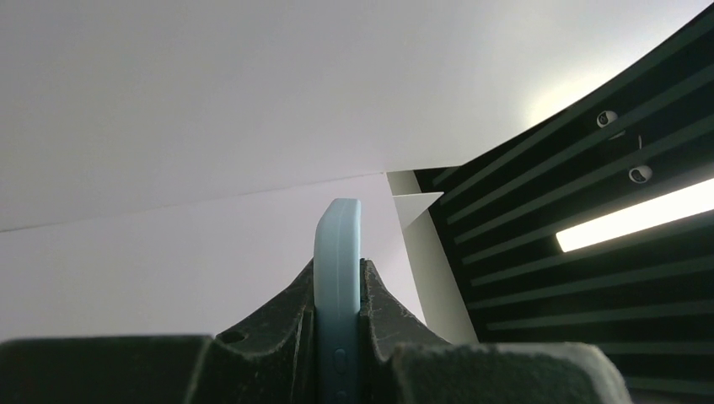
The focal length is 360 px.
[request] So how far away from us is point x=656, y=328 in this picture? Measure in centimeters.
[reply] 155.0 cm
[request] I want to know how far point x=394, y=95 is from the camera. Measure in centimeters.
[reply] 67.5 cm
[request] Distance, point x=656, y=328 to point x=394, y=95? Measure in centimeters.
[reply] 169.8 cm
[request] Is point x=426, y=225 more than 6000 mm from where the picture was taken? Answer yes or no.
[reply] no
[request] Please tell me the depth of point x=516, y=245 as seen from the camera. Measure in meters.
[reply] 2.094 m
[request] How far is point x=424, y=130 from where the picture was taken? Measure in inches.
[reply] 33.3 in
